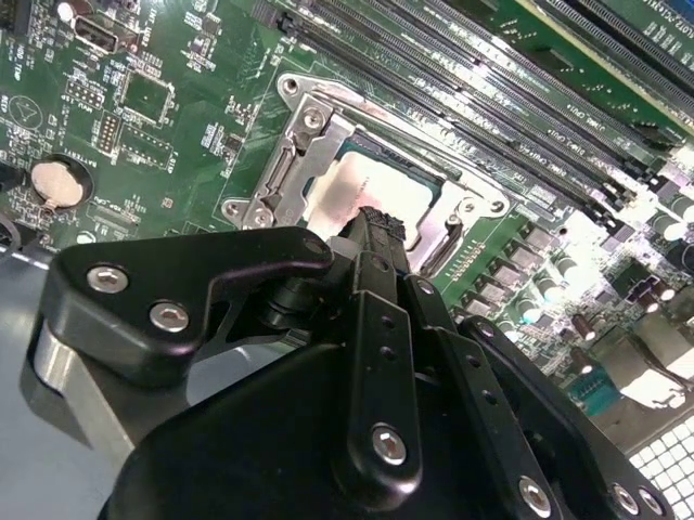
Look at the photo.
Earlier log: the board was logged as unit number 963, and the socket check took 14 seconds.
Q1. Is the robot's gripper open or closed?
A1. It looks closed, fingertips together.

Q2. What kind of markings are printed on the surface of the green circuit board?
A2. The green board has small white printed lettering and outlines around its components.

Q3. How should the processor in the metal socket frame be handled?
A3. Hold it gently by its edges and avoid touching the contacts or bending the socket pins underneath.

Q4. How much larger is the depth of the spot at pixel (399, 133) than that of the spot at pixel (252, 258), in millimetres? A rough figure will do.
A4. About 67mm.

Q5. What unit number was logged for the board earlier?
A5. The board was logged as unit number 963.

